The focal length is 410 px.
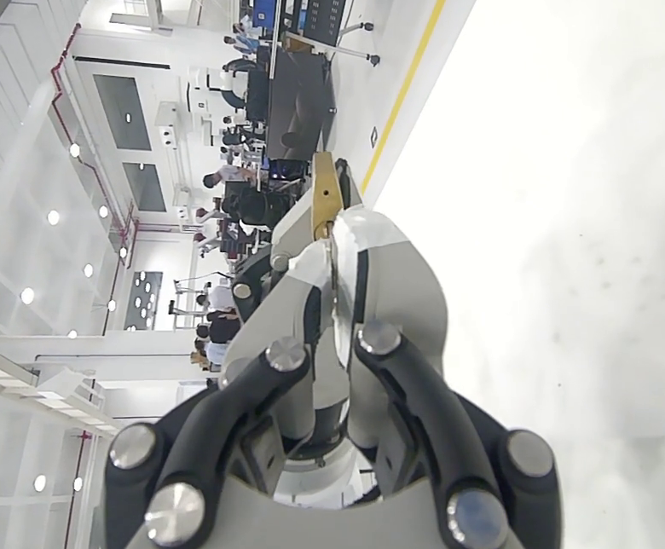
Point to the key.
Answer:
(337, 274)

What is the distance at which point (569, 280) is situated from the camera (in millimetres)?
306

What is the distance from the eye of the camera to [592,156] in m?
0.280

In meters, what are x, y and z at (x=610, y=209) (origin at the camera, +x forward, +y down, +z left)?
(0.270, -0.043, -0.184)

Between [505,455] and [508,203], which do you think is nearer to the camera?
[505,455]

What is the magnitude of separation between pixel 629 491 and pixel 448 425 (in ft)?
0.832

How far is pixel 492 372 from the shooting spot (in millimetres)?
403

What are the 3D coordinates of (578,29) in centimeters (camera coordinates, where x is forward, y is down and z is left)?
(28.4, -17.9, -18.2)

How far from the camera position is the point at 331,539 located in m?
0.078

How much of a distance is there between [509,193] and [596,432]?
201mm

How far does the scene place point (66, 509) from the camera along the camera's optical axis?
6.451 m

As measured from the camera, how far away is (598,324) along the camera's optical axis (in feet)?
0.934

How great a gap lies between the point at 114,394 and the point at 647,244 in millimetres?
7528

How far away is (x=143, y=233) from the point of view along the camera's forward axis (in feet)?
24.693

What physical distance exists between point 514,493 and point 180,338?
22.207 feet

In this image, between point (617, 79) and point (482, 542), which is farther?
point (617, 79)

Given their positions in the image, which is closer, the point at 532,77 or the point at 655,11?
the point at 655,11

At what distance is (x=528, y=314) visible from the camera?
0.352m
